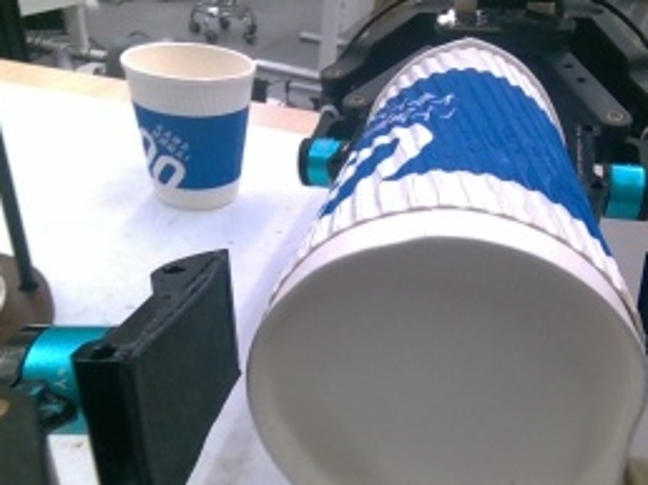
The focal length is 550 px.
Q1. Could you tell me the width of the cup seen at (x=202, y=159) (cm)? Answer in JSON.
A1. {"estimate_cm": 6.3}

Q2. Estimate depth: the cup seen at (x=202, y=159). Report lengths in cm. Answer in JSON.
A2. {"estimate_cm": 34.5}

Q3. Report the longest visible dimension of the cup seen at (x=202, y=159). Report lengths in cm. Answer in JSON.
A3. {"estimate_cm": 10.9}

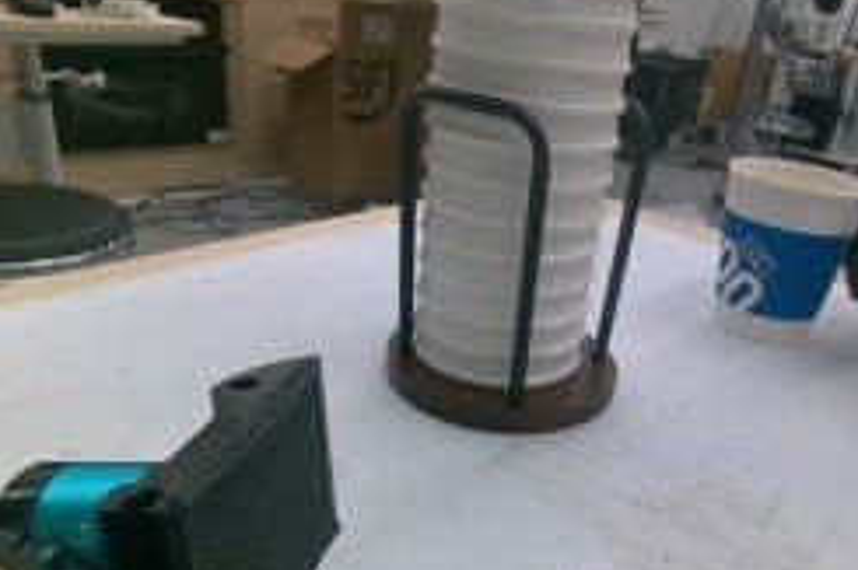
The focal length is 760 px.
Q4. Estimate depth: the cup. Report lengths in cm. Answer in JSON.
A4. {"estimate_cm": 39.2}

